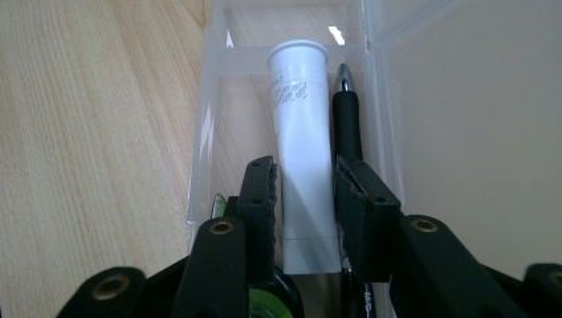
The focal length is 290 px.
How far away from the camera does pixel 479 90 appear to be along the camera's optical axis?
13.5cm

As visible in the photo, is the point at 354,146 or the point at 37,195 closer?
the point at 354,146

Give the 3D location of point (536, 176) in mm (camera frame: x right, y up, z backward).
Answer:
(110, -8, -123)

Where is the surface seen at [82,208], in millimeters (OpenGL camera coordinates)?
(-88, -22, -128)

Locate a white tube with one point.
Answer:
(301, 153)

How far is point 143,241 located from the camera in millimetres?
123

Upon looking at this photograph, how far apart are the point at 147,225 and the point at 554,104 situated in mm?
191

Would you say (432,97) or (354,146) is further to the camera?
(432,97)

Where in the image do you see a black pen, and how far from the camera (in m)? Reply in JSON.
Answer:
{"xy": [346, 119], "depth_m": 0.111}

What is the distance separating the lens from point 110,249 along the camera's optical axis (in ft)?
0.402

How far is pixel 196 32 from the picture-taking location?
0.151m

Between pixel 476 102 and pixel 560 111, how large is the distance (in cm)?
3.6

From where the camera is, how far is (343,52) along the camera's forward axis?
14.3cm

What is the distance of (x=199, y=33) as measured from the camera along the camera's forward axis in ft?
0.496

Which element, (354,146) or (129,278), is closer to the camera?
(129,278)

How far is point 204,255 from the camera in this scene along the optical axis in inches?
2.29

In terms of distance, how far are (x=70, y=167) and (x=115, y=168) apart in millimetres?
22

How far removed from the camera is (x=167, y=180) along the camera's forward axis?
130mm

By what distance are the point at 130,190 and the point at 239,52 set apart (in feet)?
0.277
